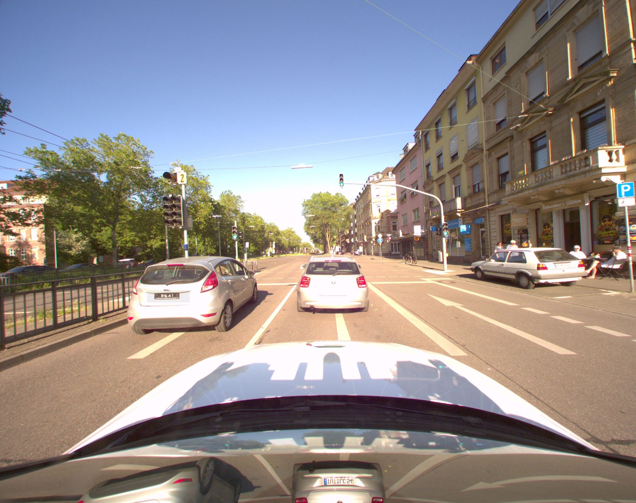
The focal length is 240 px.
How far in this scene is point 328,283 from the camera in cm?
589

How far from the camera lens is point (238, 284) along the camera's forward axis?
5340 millimetres

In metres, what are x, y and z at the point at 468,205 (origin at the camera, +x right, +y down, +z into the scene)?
(11.20, -3.36, 18.30)

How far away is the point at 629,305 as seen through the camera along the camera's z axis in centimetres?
593

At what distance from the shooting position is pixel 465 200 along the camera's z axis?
1869cm

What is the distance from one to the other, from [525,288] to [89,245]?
61.1 m

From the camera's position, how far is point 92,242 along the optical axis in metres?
48.3

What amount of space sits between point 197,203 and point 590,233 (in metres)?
48.6

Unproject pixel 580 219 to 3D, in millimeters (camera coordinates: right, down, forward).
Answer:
(11355, -1336, 10461)

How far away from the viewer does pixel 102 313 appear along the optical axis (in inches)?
203

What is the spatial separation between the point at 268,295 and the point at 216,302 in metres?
3.99

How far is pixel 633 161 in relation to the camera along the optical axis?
8.56m

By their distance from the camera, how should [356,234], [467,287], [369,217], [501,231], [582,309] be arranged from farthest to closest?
[356,234] > [369,217] > [501,231] > [467,287] > [582,309]

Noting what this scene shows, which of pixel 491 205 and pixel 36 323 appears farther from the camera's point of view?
pixel 491 205

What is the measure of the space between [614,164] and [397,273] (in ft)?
32.0

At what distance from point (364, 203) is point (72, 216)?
5248 centimetres

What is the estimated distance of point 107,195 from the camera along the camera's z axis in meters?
29.3

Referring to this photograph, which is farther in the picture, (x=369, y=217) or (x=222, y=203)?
(x=222, y=203)

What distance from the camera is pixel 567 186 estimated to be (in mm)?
10335

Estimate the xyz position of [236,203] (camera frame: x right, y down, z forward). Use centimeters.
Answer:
(-2272, -1209, 6268)

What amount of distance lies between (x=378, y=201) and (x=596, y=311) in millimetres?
46107

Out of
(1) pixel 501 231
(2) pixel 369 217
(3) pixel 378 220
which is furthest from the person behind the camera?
(2) pixel 369 217

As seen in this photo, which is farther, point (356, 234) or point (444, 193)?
point (356, 234)
